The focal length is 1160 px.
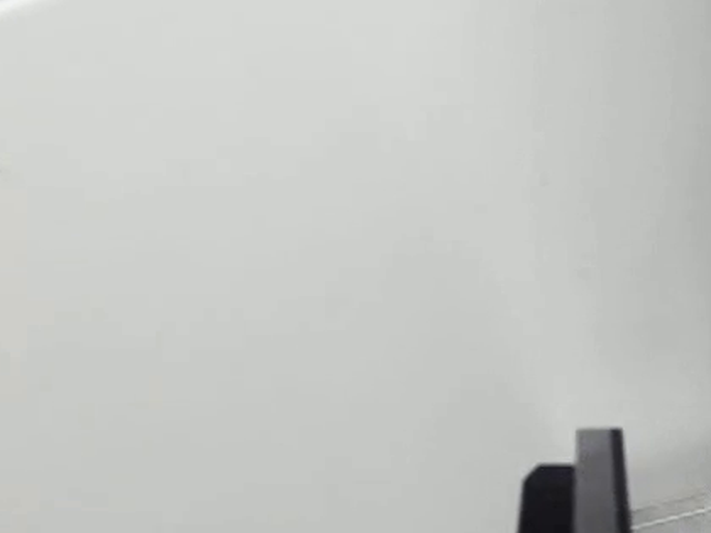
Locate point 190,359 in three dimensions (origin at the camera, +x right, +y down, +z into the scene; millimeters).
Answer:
(-62, 37, 468)

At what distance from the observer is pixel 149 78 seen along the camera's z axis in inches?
15.98

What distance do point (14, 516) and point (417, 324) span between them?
8.08 inches

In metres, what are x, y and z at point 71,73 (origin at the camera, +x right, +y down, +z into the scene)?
(-0.089, -0.062, 0.409)

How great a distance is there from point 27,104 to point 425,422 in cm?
18.5

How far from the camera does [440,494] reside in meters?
0.49

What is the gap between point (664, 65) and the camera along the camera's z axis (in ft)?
1.23

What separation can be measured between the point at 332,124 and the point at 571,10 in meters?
0.09

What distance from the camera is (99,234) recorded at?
441 mm

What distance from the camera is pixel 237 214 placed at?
42.9 cm

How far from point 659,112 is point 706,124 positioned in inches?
0.67

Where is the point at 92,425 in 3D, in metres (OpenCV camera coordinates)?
(-0.103, 0.065, 0.493)

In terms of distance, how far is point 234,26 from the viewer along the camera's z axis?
0.39m

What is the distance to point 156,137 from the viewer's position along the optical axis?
417mm

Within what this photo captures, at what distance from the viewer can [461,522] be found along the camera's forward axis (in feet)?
1.64

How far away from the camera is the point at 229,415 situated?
0.48 metres
